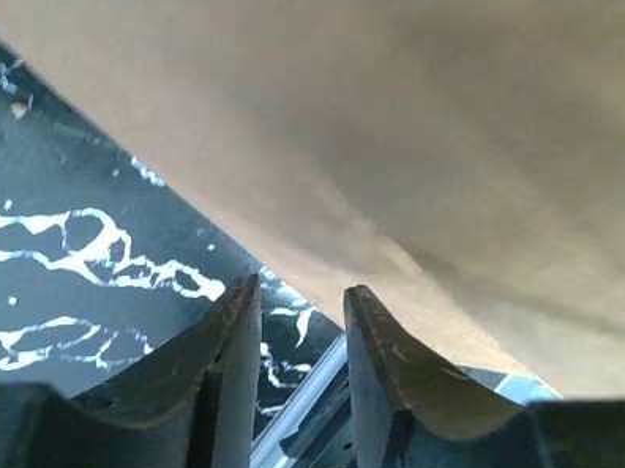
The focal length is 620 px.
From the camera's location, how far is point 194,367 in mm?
90

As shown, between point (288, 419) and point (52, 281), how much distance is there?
0.523ft

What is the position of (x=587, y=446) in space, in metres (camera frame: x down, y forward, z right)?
(0.012, 0.035, 0.016)

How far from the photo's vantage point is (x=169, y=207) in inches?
8.46

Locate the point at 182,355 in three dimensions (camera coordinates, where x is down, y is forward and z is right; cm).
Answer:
(1.9, 9.6, -2.0)

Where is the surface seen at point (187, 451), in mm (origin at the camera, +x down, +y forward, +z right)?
(23, 66, -13)

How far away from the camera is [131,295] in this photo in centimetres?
23.1

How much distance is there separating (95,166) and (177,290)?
2.56 inches

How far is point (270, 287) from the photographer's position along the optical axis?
0.848 ft

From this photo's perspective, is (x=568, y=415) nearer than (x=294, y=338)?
Yes

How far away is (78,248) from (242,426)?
0.378ft

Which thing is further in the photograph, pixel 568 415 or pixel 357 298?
pixel 357 298

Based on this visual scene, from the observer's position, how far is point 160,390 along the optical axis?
0.267 ft

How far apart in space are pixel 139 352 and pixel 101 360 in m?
0.015

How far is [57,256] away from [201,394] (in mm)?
147

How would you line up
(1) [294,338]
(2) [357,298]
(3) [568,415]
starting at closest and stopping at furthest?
(3) [568,415]
(2) [357,298]
(1) [294,338]

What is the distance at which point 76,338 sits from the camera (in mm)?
233

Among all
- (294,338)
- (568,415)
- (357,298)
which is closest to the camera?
(568,415)

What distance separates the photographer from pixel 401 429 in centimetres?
7.5

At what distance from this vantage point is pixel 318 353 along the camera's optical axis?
0.988 feet

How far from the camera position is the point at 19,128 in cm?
17.7

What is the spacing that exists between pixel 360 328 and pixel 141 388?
2.03 inches

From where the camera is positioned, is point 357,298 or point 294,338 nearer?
point 357,298
